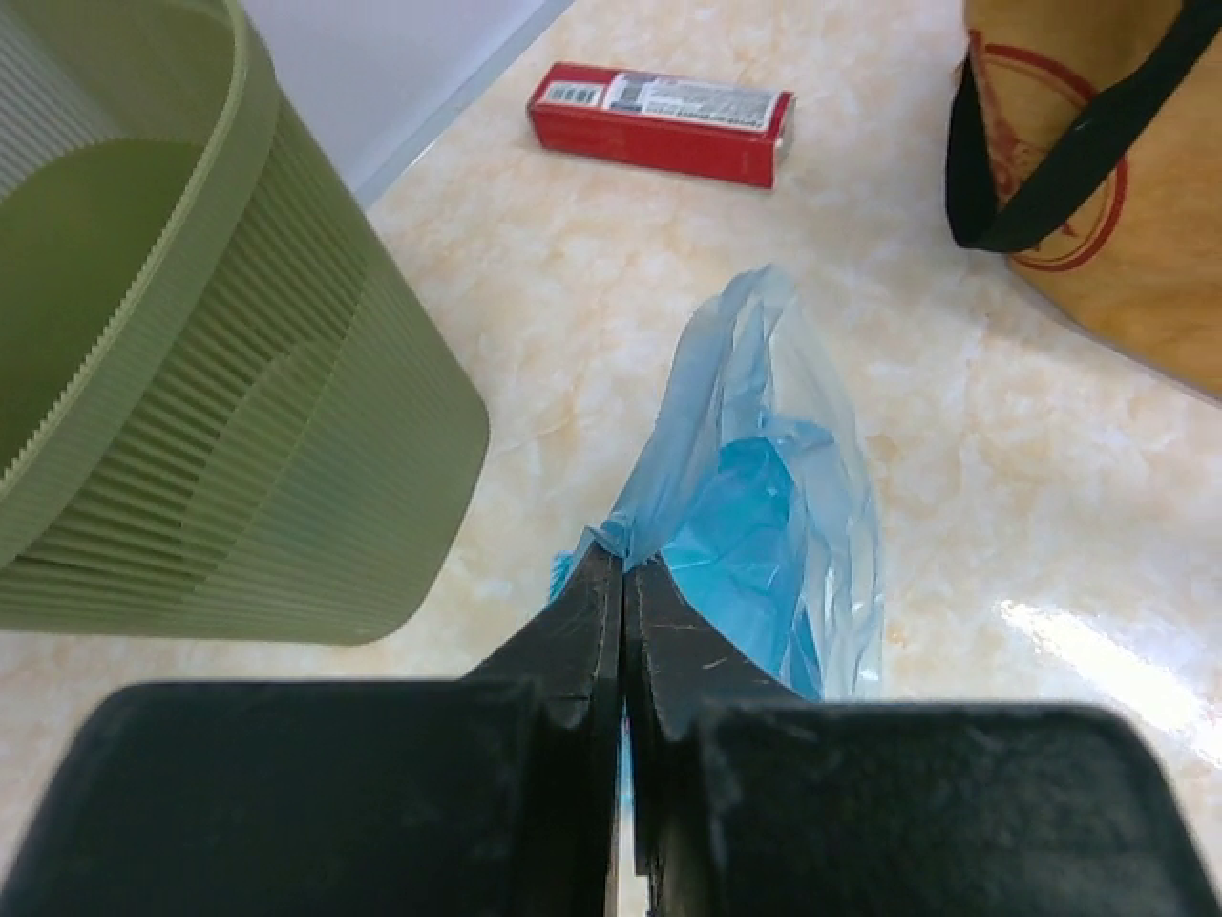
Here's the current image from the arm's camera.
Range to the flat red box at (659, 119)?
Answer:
Estimated at 0.511 metres.
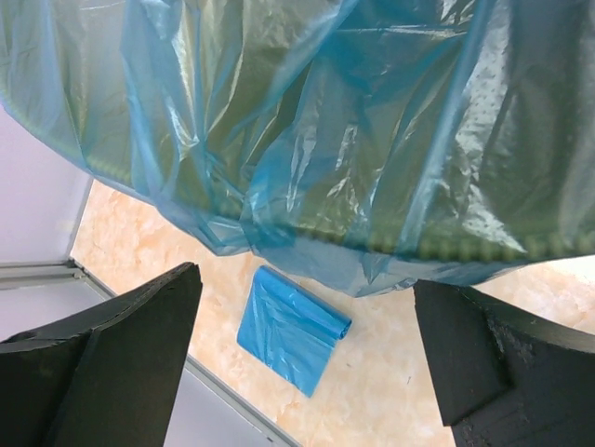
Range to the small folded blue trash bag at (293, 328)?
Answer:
Estimated at 0.394 metres.
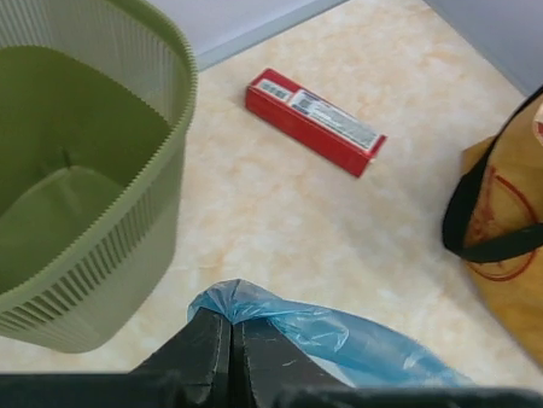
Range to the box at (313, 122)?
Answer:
Estimated at 0.597 metres.
